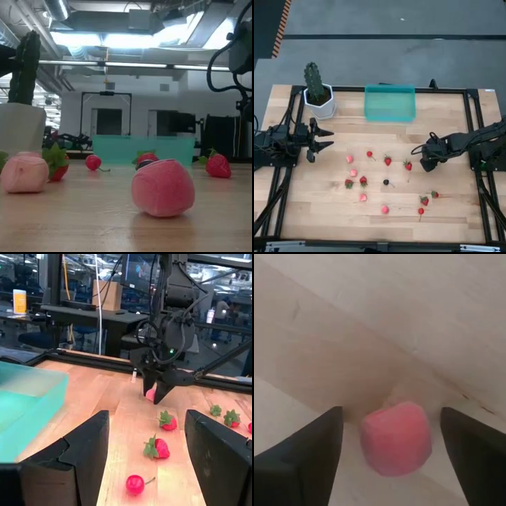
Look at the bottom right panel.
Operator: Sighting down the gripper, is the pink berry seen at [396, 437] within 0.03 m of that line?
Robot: yes
